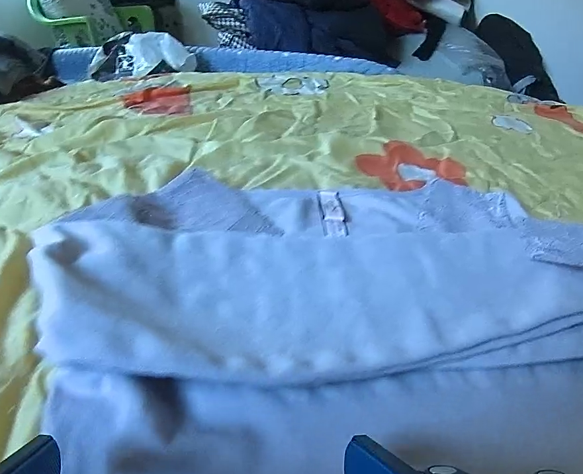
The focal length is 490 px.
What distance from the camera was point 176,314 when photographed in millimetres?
210

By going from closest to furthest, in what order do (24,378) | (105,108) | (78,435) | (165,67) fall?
(78,435) → (24,378) → (105,108) → (165,67)

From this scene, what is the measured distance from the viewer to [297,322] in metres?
0.220

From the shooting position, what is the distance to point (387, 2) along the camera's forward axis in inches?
59.95

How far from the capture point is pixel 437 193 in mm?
363

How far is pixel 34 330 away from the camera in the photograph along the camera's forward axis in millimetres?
213

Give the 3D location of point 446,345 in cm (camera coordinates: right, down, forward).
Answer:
(6.8, 4.4, 20.2)

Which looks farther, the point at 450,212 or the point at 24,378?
the point at 450,212

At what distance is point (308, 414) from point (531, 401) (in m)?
0.101

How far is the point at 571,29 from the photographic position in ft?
5.591

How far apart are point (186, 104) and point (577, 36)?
1905 mm

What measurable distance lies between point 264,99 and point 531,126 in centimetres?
35.1

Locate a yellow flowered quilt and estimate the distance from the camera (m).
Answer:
(274,127), 0.482 m

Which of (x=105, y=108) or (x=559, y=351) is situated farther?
(x=105, y=108)

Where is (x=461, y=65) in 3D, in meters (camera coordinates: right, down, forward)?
(0.597, -0.602, 1.574)

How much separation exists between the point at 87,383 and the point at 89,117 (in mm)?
417

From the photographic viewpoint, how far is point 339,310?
23.0cm

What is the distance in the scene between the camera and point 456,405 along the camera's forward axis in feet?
0.619

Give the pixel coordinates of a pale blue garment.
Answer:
(340, 306)
